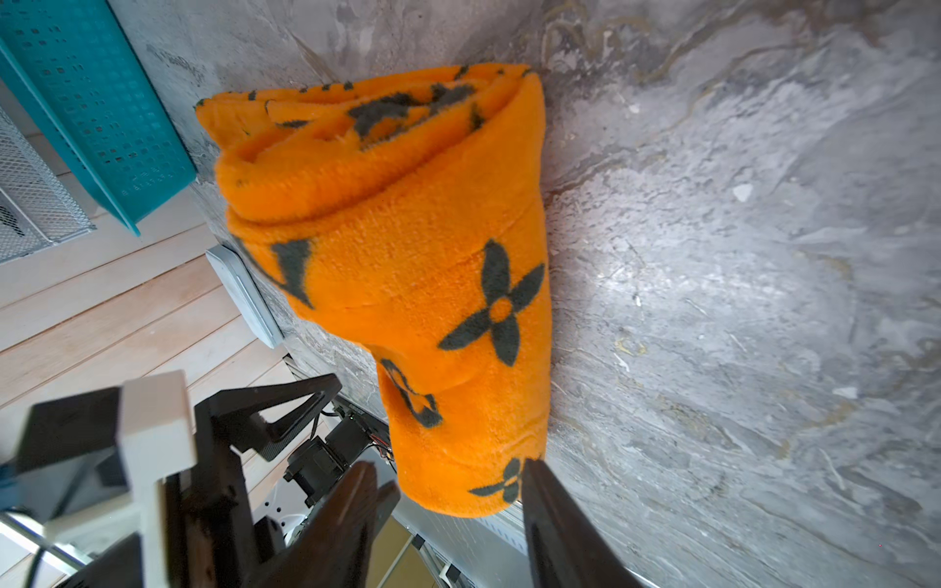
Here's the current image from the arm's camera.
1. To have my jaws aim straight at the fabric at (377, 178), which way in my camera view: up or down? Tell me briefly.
Up.
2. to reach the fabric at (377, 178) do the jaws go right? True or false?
False.
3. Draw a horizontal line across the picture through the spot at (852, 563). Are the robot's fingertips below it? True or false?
False.
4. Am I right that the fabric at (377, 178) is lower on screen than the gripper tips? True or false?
False.
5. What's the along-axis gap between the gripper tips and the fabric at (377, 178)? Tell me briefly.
3 cm forward.
